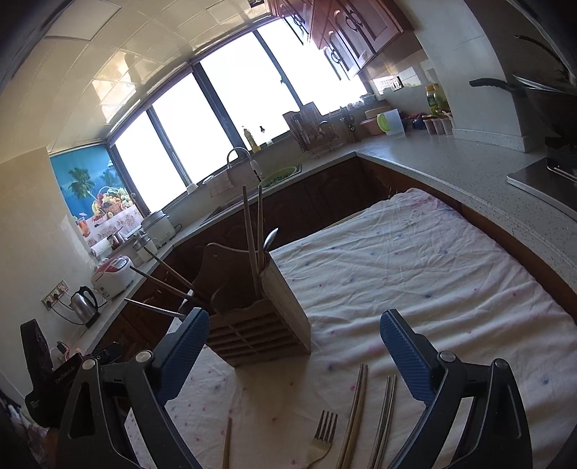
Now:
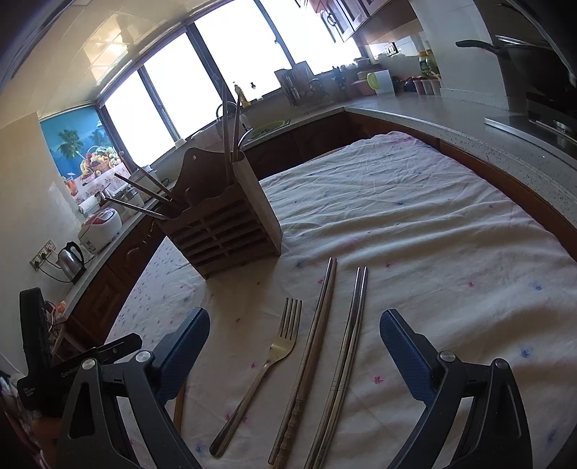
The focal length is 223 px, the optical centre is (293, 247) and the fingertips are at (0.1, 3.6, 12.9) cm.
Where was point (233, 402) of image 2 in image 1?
out of view
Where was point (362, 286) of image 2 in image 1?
[392, 395]
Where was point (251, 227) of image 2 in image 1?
[282, 333]
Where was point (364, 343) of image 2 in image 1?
[392, 446]
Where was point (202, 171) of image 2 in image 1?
[224, 270]
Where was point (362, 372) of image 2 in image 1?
out of view
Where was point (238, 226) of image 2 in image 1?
[269, 332]
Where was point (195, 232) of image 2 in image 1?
[223, 334]
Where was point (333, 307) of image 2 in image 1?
[364, 414]
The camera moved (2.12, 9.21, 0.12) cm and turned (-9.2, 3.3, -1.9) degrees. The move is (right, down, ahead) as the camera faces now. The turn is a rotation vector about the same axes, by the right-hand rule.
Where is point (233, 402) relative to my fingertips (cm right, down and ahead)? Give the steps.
Match in image 1: out of view, so can't triangulate
Depth: about 16.3 cm
Right of the camera: about -5.5 cm
Down from the camera: about 14.2 cm
Offset = (right, down, depth) - fingertips = (-5.5, 14.2, 16.3) - (0.1, 3.6, 12.9) = (-5.6, 10.6, 3.4) cm
Is that point where the fingertips would close? no
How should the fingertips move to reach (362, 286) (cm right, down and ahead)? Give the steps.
Match in image 1: (392, 395)
Lens distortion: too large to triangulate
Depth: about 21.1 cm
Right of the camera: about 6.9 cm
Down from the camera: about 3.8 cm
Offset = (right, down, depth) - fingertips = (6.9, 3.8, 21.1) - (0.1, 3.6, 12.9) = (6.8, 0.2, 8.2) cm
Is that point where the fingertips would close? no
